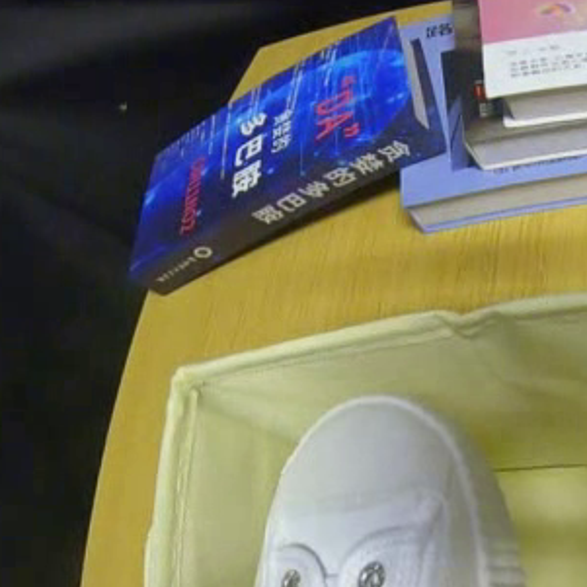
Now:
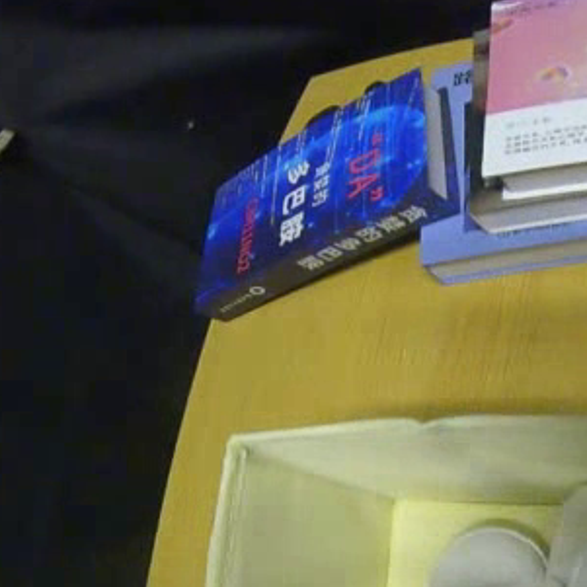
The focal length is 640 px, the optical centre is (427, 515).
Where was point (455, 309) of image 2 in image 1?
[442, 257]
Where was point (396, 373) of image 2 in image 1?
hidden
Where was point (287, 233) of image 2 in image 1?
[241, 183]
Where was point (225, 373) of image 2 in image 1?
[163, 351]
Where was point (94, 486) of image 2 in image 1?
[15, 500]
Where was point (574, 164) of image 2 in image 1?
out of view
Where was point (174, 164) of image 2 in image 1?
[103, 151]
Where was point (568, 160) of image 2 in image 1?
[585, 82]
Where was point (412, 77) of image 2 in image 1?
[386, 24]
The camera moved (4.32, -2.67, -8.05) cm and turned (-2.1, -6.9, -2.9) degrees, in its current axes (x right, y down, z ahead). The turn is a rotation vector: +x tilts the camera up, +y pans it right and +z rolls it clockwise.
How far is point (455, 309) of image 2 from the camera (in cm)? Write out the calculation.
In image 1: (442, 257)
Lens distortion: too large to triangulate
Depth by eye ≈ 44.5 cm
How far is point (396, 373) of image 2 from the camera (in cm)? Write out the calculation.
In image 1: hidden, so can't triangulate
Depth by eye ≈ 46.3 cm
